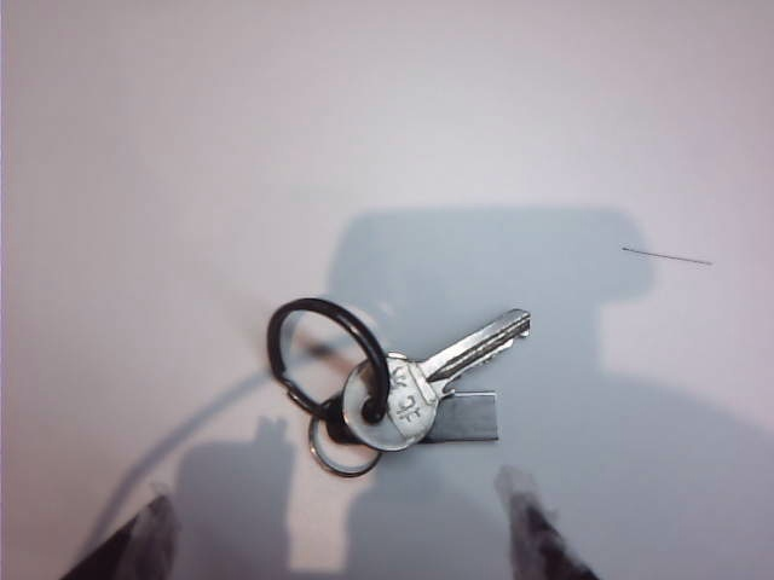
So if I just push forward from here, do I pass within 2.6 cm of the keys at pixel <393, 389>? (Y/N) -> Y
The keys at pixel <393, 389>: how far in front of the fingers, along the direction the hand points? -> 0.041 m
